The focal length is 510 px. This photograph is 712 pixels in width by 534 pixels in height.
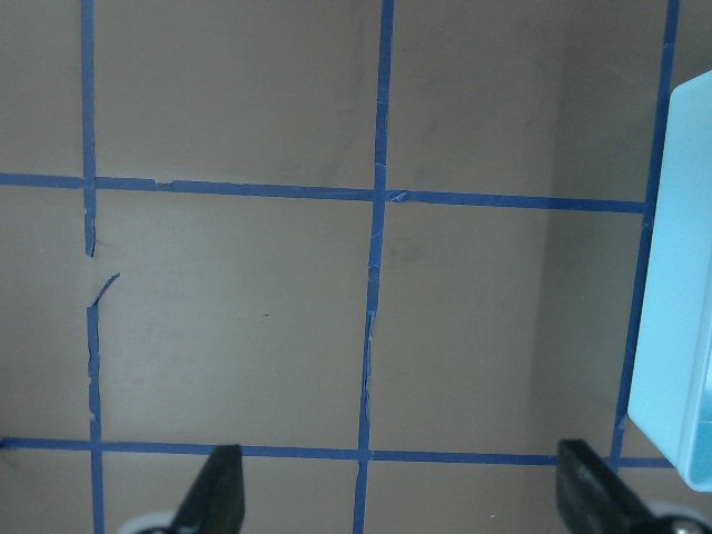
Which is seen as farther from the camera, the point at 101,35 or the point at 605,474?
the point at 101,35

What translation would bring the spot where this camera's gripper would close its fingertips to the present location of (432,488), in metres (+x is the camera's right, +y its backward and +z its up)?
(0.055, -0.327, -0.154)

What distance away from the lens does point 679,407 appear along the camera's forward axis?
0.402m

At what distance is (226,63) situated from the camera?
1.385 feet

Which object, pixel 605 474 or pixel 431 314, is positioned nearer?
pixel 605 474

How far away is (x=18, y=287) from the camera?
0.448 metres

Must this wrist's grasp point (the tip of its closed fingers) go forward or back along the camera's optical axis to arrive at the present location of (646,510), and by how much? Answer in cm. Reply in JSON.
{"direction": "back", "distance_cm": 4.6}

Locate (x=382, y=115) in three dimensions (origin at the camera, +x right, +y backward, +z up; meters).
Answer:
(0.016, -0.431, 0.124)

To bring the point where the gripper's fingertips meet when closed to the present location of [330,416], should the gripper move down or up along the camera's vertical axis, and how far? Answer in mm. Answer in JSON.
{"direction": "down", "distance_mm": 81}

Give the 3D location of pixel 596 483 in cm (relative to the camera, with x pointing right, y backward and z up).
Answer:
(5.5, -12.1, -5.2)

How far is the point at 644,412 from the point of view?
0.446m

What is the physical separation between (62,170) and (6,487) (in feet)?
0.996

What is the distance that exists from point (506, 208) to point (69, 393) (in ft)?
1.392

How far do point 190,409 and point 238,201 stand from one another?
195 millimetres

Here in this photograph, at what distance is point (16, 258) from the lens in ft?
1.456

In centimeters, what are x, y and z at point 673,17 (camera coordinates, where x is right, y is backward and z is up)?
(25.8, -42.4, 20.5)

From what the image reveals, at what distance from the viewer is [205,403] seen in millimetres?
468

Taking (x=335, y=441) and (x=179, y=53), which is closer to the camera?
(x=179, y=53)

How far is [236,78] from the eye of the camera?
424 millimetres

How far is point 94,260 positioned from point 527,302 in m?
0.383

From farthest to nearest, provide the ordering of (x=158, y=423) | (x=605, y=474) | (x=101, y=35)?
(x=158, y=423) > (x=101, y=35) > (x=605, y=474)

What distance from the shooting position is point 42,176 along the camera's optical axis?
43.3 cm

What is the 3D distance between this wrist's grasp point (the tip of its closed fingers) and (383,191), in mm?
307

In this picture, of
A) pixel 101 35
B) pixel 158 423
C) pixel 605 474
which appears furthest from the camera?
pixel 158 423

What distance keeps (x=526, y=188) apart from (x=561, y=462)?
336mm

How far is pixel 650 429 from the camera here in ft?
1.435
